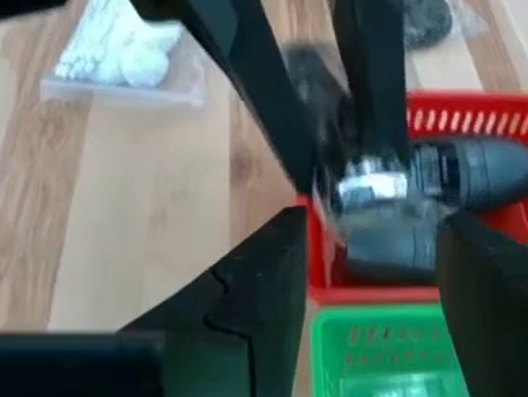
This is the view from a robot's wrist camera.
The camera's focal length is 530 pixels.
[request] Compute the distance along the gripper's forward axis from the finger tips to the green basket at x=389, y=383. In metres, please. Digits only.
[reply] 0.094
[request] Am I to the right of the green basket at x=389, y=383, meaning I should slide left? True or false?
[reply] false
